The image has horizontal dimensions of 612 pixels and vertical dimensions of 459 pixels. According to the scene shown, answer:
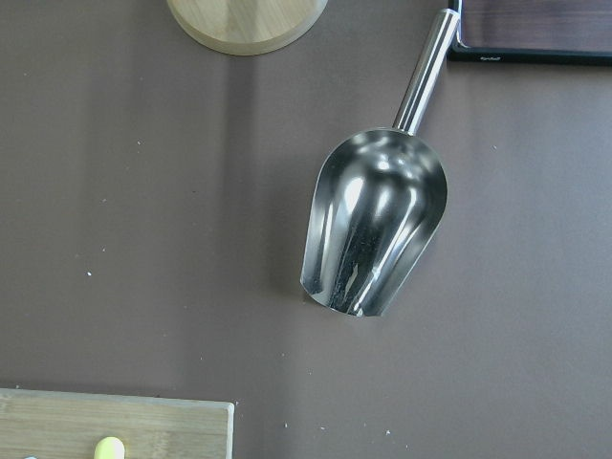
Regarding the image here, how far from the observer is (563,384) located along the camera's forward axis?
0.348 m

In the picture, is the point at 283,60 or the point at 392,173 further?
the point at 283,60

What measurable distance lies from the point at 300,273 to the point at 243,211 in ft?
0.233

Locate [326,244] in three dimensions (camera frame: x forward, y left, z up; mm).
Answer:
(343, -15, -13)

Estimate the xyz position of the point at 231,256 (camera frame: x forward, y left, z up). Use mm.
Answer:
(371, 63, -24)

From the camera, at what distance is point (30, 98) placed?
0.393 metres

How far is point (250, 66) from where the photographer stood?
15.19 inches

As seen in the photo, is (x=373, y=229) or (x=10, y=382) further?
(x=10, y=382)

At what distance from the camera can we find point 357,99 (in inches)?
14.89

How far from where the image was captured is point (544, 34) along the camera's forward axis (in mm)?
371

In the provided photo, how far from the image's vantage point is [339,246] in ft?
1.127

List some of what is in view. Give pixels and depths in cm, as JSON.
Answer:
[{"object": "metal scoop", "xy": [376, 229], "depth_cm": 34.1}]

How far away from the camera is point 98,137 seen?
386 millimetres

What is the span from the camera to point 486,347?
1.161 feet

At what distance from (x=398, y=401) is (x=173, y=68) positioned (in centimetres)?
34.0

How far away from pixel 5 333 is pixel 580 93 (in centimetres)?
52.7

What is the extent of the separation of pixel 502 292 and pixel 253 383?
0.215 meters
